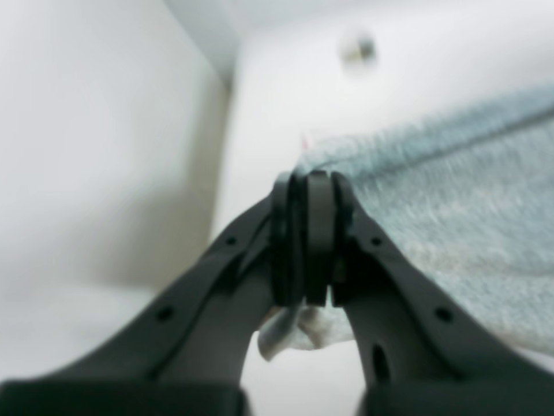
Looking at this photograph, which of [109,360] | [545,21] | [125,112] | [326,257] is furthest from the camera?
[125,112]

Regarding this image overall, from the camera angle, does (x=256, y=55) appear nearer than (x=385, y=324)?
No

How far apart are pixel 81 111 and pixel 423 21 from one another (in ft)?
1.785

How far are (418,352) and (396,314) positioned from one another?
10 mm

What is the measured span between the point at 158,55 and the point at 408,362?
67.5 centimetres

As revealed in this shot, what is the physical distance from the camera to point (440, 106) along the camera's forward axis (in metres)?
0.418

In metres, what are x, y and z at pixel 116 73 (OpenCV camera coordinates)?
(-0.257, -0.217, 0.535)

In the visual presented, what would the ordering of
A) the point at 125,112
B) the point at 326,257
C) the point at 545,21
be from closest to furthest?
the point at 326,257
the point at 545,21
the point at 125,112

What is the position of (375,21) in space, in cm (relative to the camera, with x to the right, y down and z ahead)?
(17.3, -32.6, 53.3)

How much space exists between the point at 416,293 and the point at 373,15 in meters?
0.611

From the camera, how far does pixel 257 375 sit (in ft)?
1.302

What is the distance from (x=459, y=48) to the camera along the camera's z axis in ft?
1.436

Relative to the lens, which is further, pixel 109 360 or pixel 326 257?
pixel 326 257

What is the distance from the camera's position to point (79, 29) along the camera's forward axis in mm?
488

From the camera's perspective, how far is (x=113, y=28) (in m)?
0.533

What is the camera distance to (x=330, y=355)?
36.5 cm

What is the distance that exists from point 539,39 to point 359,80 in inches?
9.71

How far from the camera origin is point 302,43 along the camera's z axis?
1.954ft

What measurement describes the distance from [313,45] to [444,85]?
26.0 cm

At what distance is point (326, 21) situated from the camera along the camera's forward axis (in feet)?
1.938

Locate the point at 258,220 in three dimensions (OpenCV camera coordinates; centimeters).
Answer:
(-0.5, 0.4, 9.7)

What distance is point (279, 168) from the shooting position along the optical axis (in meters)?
0.505

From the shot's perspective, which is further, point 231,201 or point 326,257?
point 231,201
